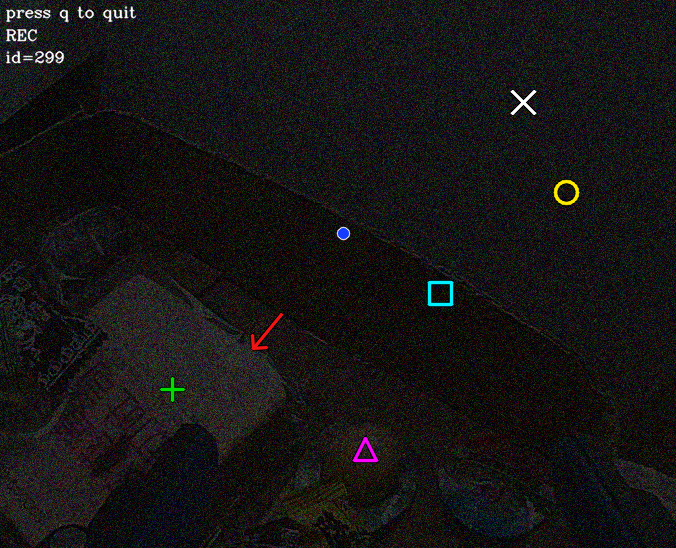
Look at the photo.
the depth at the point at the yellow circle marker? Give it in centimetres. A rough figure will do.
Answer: 57
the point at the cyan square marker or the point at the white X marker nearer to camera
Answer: point at the cyan square marker
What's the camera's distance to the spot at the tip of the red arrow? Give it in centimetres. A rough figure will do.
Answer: 18
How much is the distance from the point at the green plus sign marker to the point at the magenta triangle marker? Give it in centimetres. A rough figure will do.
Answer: 7
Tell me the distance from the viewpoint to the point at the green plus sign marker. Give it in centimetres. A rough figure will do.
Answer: 17
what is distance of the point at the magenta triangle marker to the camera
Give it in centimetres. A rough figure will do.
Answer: 17
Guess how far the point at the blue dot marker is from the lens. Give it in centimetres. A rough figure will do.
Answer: 19
